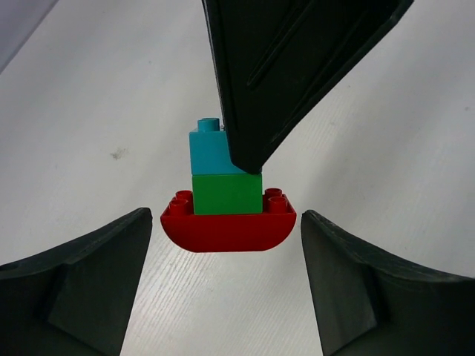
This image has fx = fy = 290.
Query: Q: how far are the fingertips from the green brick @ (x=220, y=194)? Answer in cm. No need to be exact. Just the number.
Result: 3
